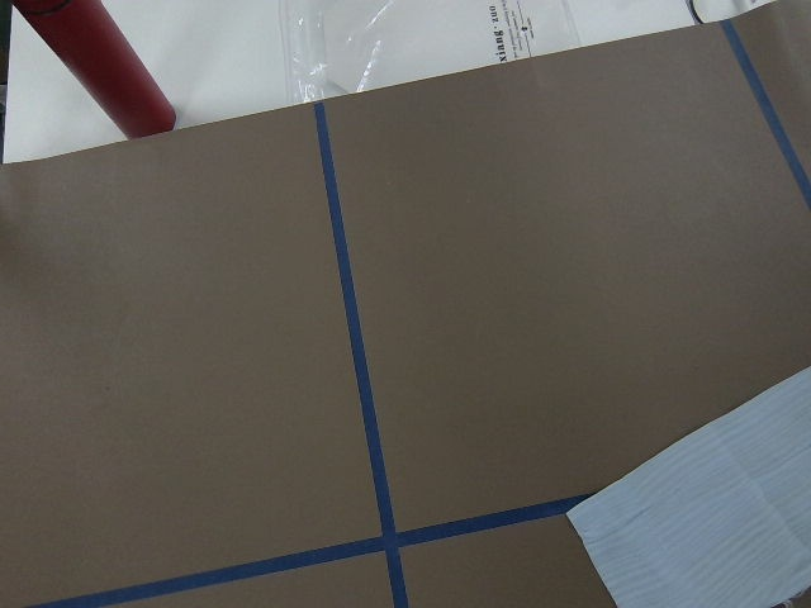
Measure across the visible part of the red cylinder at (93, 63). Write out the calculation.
Actual size ≈ 6.2 cm
Edges: (76, 78), (125, 37)
Size in pixels = √((125 - 76)² + (78 - 37)²) = 64 px
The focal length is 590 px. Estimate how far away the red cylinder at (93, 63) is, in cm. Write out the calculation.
Distance = focal length · actual size / size in pixels = 590 · 6.2 / 64 = 57.2 cm
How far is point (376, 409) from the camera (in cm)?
46.7
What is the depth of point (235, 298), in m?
0.507
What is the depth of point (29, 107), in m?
0.717
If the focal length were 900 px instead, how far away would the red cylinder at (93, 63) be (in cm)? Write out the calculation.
Distance = focal length · actual size / size in pixels = 900 · 6.2 / 64 = 87.2 cm
